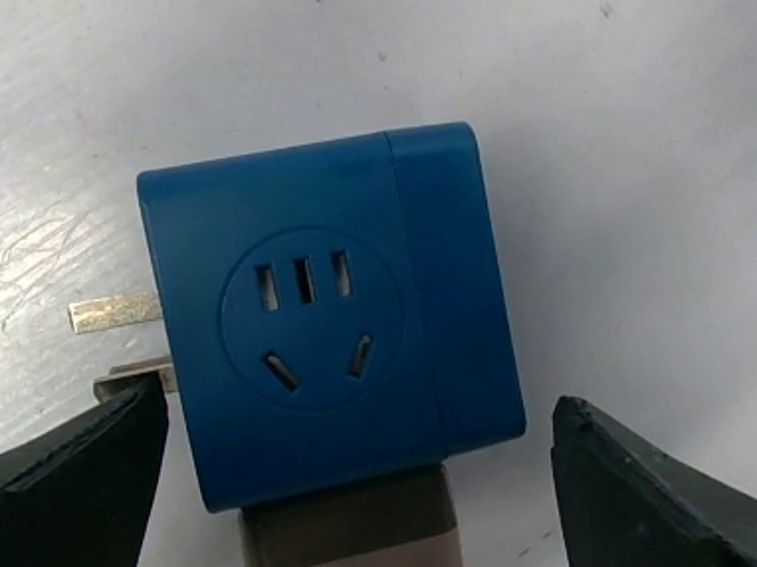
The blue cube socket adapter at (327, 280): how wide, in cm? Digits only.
5.8

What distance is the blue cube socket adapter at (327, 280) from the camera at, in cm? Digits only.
13.2

